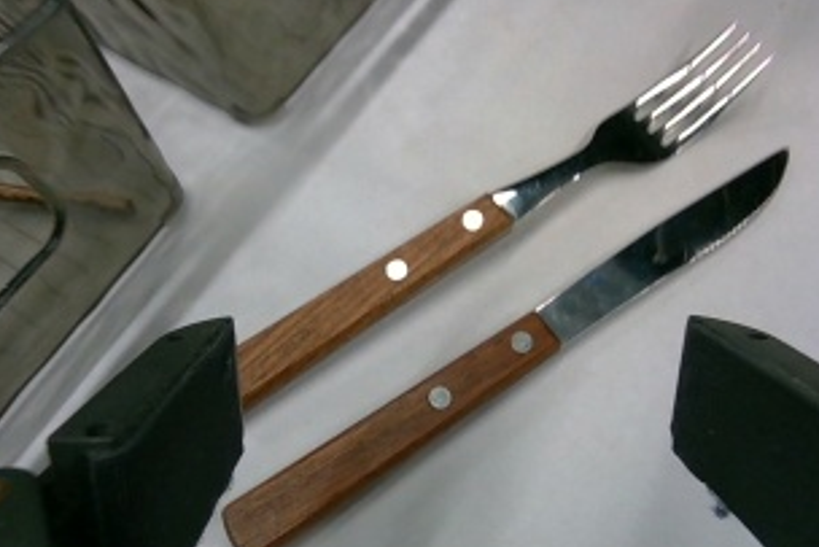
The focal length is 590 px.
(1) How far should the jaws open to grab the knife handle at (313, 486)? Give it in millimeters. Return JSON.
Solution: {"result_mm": 13}
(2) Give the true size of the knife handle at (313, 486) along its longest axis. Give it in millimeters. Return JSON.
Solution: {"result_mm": 96}
